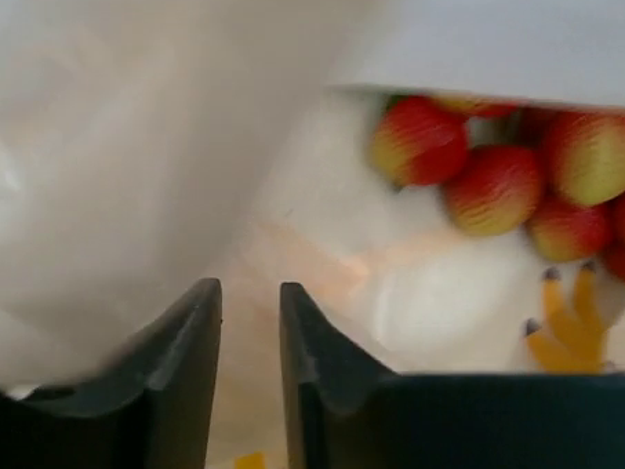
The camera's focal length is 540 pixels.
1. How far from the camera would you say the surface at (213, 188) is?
0.192 m, roughly.
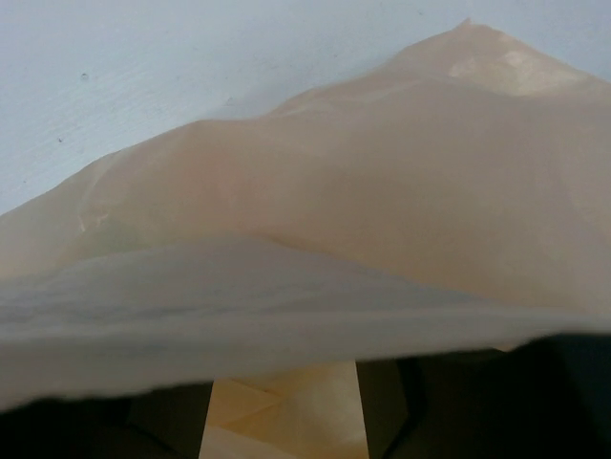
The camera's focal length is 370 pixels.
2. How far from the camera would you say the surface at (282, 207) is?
0.200 m, roughly.
